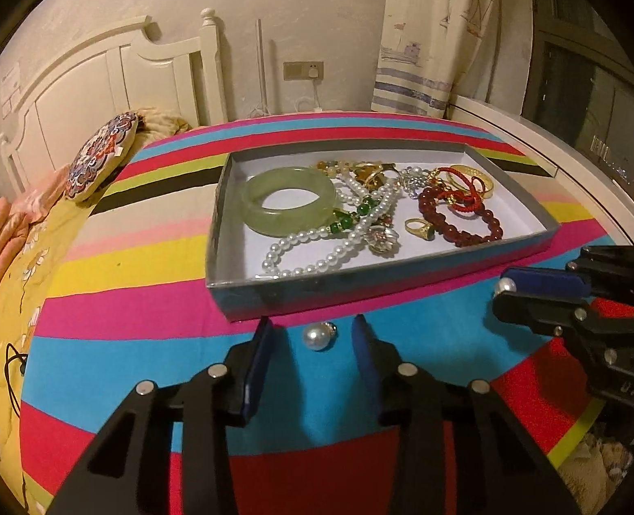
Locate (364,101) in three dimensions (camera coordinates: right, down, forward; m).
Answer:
(0.227, -0.743, 1.017)

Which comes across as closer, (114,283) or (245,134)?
(114,283)

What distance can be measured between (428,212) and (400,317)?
0.098m

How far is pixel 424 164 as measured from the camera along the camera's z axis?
26.6cm

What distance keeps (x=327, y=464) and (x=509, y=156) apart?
547 mm

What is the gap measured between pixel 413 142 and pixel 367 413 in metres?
0.273

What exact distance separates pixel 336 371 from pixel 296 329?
0.031 m

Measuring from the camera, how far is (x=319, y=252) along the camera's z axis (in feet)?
0.549

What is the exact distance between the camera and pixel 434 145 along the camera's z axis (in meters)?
0.261

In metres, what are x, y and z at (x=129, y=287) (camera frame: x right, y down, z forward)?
(-0.139, 0.021, 0.148)

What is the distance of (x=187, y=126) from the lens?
0.875 metres

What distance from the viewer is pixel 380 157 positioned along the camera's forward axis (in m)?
0.257

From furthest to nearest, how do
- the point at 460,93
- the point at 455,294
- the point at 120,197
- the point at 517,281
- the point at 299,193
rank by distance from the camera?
the point at 460,93
the point at 120,197
the point at 299,193
the point at 455,294
the point at 517,281

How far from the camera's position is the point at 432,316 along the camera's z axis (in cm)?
13.4

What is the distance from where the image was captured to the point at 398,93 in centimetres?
71.7

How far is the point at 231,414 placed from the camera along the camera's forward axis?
6.2 centimetres

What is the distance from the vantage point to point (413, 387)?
0.068 m

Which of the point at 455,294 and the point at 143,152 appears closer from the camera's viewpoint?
the point at 455,294

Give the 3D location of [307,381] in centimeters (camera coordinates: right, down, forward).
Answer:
(-0.4, 6.0, 11.0)

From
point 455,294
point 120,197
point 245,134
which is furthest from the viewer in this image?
point 245,134

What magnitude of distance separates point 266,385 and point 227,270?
7.0 cm

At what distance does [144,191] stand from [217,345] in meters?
0.238
